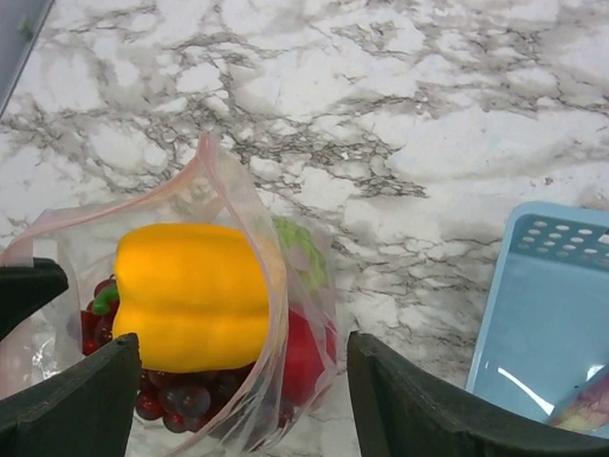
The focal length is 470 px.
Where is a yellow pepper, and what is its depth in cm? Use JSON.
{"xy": [193, 291], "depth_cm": 19.8}
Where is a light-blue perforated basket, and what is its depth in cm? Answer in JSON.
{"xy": [561, 317], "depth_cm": 38.2}
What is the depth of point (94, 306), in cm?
22.8
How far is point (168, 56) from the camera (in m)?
0.555
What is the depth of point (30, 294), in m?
0.210
